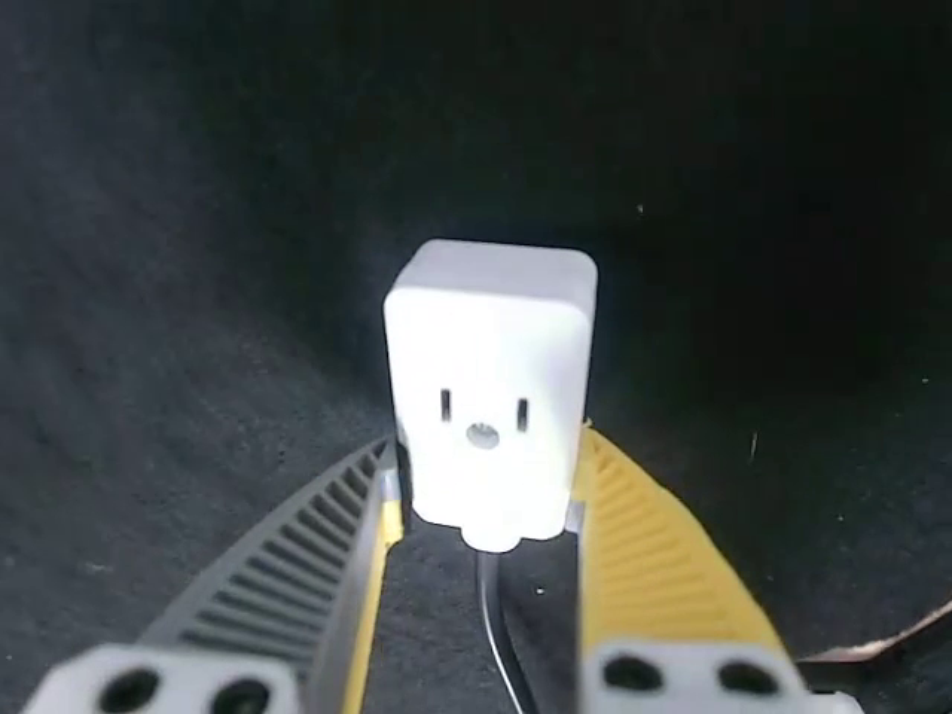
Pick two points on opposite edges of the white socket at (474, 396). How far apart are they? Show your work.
Physical span ≈ 3.1 cm
Endpoints: (392, 390), (583, 406)
Span in pixels = √((583 - 392)² + (406 - 390)²) = 192 px
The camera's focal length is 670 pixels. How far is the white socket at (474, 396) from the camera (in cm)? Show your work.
Depth = focal length · physical span / span in pixels = 670 · 3.1 / 192 = 10.8 cm
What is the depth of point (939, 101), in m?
0.106
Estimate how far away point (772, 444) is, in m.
0.145
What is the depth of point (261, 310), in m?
0.123
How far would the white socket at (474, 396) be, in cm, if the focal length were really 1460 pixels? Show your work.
Depth = focal length · physical span / span in pixels = 1460 · 3.1 / 192 = 23.6 cm
